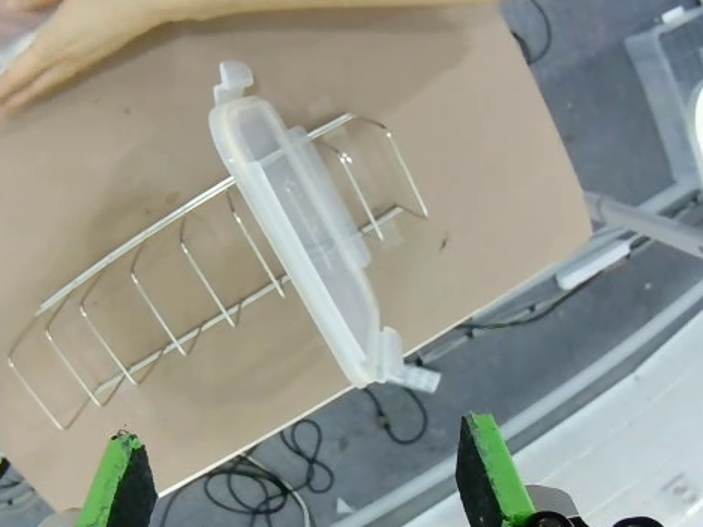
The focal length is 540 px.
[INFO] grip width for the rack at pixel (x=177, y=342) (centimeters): 9.6
